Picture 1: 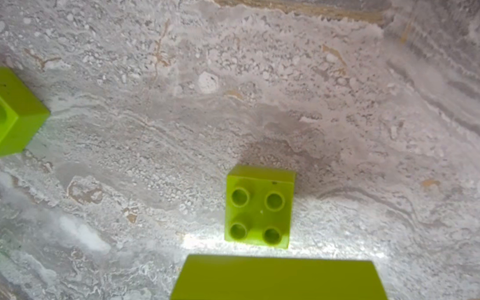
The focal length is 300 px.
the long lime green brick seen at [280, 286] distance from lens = 3.4 inches
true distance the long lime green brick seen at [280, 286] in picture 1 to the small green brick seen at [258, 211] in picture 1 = 2.1 inches
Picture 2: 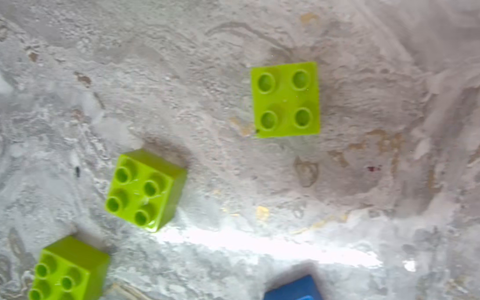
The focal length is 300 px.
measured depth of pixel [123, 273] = 7.8 inches
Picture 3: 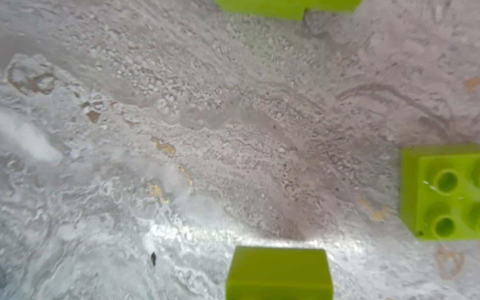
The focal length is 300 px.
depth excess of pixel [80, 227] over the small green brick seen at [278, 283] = 2.6 inches
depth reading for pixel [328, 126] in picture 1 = 5.6 inches
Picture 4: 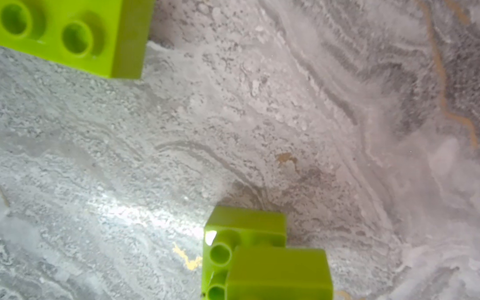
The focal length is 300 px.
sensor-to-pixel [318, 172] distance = 4.9 inches
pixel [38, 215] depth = 5.7 inches
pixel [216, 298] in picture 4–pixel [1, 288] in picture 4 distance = 4.4 inches
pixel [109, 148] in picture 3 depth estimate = 5.6 inches
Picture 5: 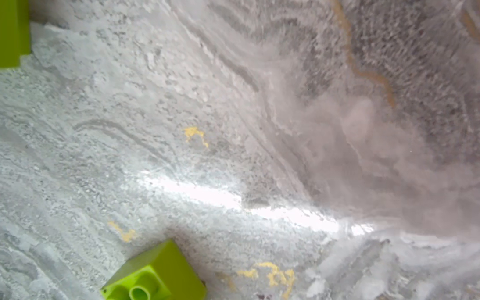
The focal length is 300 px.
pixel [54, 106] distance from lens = 5.5 inches
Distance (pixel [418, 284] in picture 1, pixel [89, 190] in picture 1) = 7.5 inches
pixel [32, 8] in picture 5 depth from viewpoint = 5.1 inches
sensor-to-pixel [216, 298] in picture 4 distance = 4.6 inches
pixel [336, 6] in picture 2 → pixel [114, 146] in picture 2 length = 5.7 inches
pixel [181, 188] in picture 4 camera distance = 5.3 inches
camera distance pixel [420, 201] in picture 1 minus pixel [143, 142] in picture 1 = -1.1 inches
